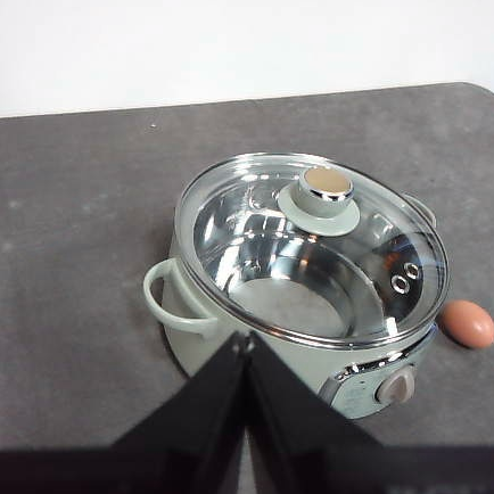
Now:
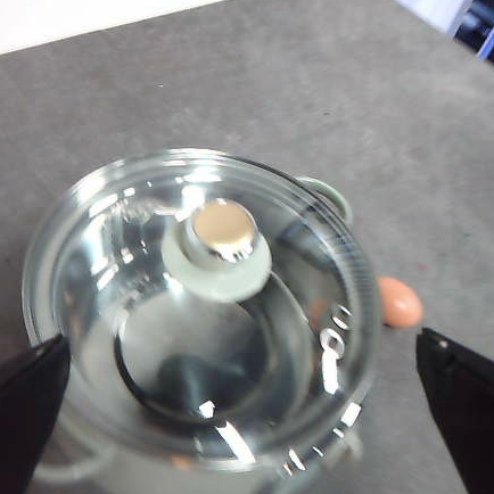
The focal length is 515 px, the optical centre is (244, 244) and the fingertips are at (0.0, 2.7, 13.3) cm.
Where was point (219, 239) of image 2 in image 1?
[322, 188]
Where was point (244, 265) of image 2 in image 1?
[336, 214]
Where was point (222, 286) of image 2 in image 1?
[318, 224]
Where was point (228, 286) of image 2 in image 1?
[322, 225]
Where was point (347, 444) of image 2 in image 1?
[404, 375]
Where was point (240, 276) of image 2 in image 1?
[333, 221]
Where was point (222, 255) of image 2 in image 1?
[322, 195]
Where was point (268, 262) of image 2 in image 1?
[355, 220]
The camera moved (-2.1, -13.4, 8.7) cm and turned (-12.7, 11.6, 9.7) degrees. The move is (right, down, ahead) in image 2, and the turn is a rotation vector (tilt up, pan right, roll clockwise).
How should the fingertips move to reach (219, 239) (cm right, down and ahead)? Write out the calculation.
Match in image 1: (322, 188)
Lens distortion: small
Without the rotation = (322, 188) rotated by (12.7, -11.6, -9.7) degrees = (197, 65)
Disparity in y = 65 - 239 = -174 px
Pixels from centre = 65 - 244 = -179 px
Depth = (focal length × move down - pixels from centre × move ahead) / disparity = (515 × (-13.4) - (-179) × 8.7) / (-174) = (-6901 - (-1557.3)) / (-174) = -5343.7 / (-174) = 30.7 cm
Right of the camera = (x - centre x) × depth / focal length = (219 - 244) × 30.7 / 515 = -1.5 cm
Down from the camera = (y - centre y) × depth / focal length = (239 - 244) × 30.7 / 515 = -0.3 cm
From the fingertips = (right, down, depth) - fingertips = (-1.5, -0.3, 30.7) - (0.0, 2.7, 13.3) = (-1.5, -3.0, 17.4) cm
Between the fingers? no
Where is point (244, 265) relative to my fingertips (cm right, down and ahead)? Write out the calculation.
Match in image 1: (336, 214)
Lens distortion: small
Without the rotation = (336, 214) rotated by (12.7, -11.6, -9.7) degrees = (216, 91)
Disparity in y = 91 - 265 = -174 px
Pixels from centre = 91 - 244 = -153 px
Depth = (focal length × move down - pixels from centre × move ahead) / disparity = (515 × (-13.4) - (-153) × 8.7) / (-174) = (-6901 - (-1331.1)) / (-174) = -5569.9 / (-174) = 32.0 cm
Right of the camera = (x - centre x) × depth / focal length = (244 - 244) × 32.0 / 515 = 0.0 cm
Down from the camera = (y - centre y) × depth / focal length = (265 - 244) × 32.0 / 515 = 1.3 cm
From the fingertips = (right, down, depth) - fingertips = (0.0, 1.3, 32.0) - (0.0, 2.7, 13.3) = (0.0, -1.4, 18.7) cm
Between the fingers? no
